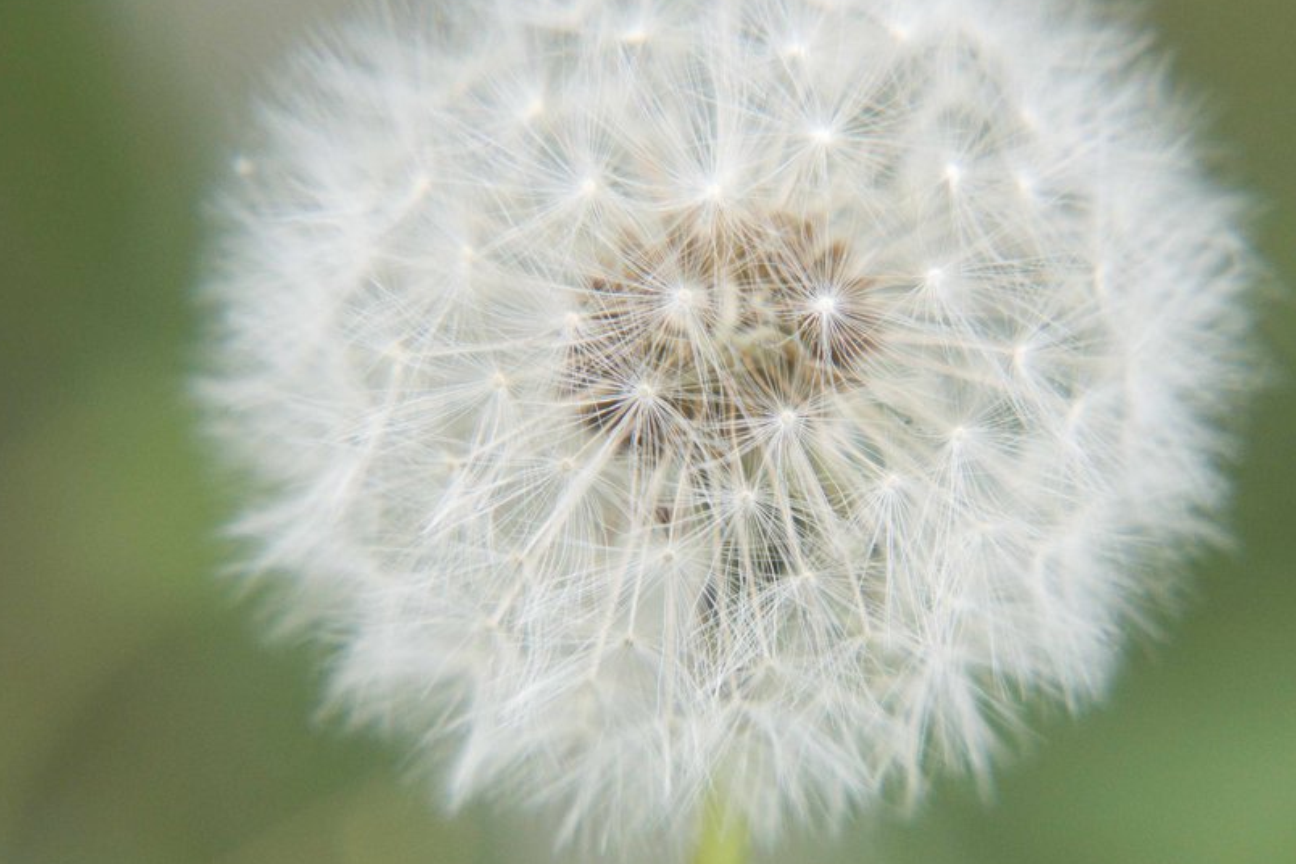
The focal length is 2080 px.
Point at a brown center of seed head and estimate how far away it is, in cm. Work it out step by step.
Pixel: (718, 337)
Edge pixels: (571, 392), (869, 279)
Apparent size = √((869 - 571)² + (392 - 279)²) = 319 px
Physical size ≈ 1.3 cm
Distance = focal length · physical size / apparent size = 2080 · 1.3 / 319 = 8.5 cm
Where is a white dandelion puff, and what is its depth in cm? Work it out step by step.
Pixel: (721, 337)
Edge pixels: (226, 445), (1232, 229)
Apparent size = √((1232 - 226)² + (445 - 229)²) = 1029 px
Physical size ≈ 4.5 cm
Distance = focal length · physical size / apparent size = 2080 · 4.5 / 1029 = 9.1 cm
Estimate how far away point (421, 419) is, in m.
0.089
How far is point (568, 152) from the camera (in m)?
0.090
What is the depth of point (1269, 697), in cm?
11.9
